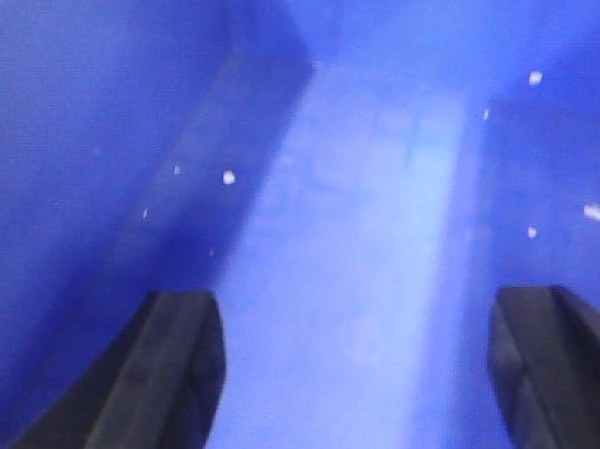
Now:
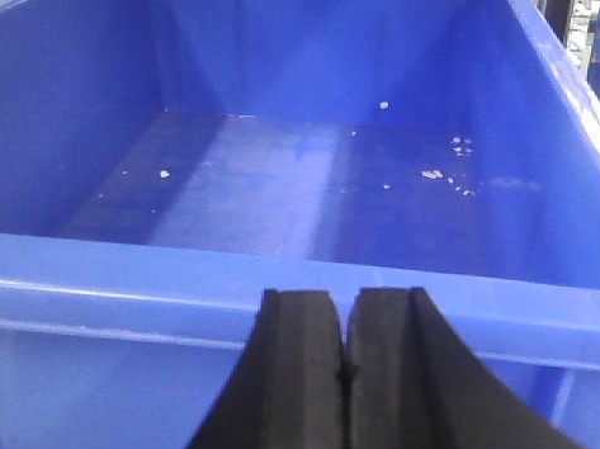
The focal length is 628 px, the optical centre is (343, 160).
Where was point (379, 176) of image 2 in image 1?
[523, 210]
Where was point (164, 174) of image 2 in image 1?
[228, 178]
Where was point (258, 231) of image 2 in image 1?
[350, 309]
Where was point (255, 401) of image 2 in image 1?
on the gripper
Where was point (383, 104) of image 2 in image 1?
[535, 76]
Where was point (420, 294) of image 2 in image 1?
on the gripper
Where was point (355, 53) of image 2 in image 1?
[508, 7]
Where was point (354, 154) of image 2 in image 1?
[486, 158]
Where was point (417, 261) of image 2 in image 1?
hidden
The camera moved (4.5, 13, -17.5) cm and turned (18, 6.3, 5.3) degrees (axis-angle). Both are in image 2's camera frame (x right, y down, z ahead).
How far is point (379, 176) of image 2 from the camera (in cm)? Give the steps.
In image 1: (523, 210)
Lens distortion: small
With the camera's turn undone = (523, 210) rotated by (-18, -6.3, -5.3) degrees = (474, 401)
Disparity in y = 401 − 176 = 225 px
Pixels from centre = 401 − 160 = 241 px
Depth = (focal length × move down − pixels from centre × move ahead) / disparity = (628 × 13 − 241 × (-17.5)) / 225 = (8164 − (-4217.5)) / 225 = 12381.5 / 225 = 55.0 cm
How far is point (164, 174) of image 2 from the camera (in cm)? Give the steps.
In image 1: (228, 178)
Lens distortion: small
With the camera's turn undone = (228, 178) rotated by (-18, -6.3, -5.3) degrees = (156, 403)
Disparity in y = 403 − 174 = 229 px
Pixels from centre = 403 − 160 = 243 px
Depth = (focal length × move down − pixels from centre × move ahead) / disparity = (628 × 13 − 243 × (-17.5)) / 229 = (8164 − (-4252.5)) / 229 = 12416.5 / 229 = 54.2 cm
